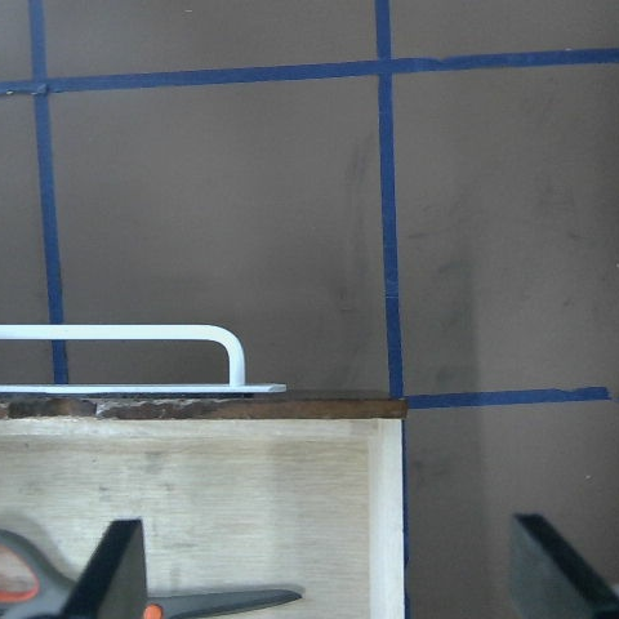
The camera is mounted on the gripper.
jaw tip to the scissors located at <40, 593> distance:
23 cm
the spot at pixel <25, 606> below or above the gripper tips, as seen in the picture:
below
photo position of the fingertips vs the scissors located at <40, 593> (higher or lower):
higher
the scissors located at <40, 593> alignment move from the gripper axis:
left by 14 cm, down by 11 cm
